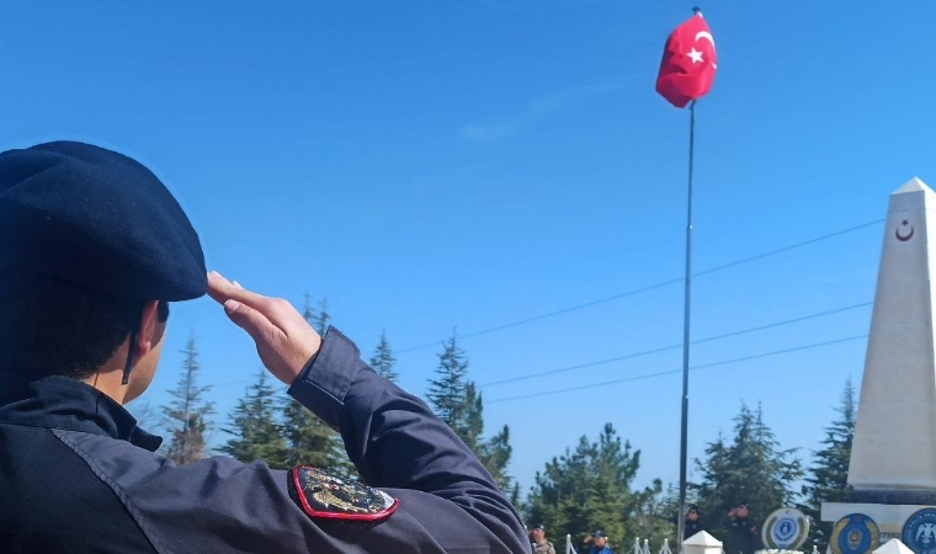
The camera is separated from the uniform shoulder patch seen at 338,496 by 1.3 meters.
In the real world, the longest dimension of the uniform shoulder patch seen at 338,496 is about 0.1 meters.
